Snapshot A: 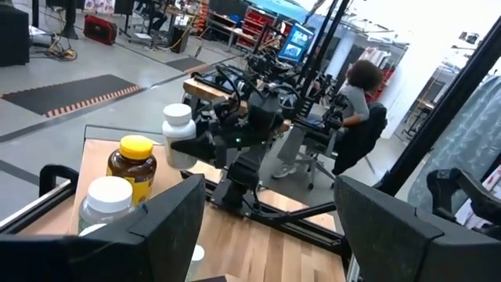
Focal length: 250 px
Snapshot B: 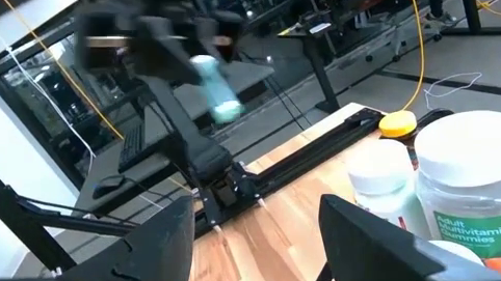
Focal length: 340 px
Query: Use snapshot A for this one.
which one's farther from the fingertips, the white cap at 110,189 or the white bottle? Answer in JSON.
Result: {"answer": "white bottle"}
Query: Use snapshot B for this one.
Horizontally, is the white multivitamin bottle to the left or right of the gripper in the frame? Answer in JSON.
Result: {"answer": "right"}
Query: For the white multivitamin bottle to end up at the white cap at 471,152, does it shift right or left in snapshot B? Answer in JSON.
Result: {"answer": "right"}
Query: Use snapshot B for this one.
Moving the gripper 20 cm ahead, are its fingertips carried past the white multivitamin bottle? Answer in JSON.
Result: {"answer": true}
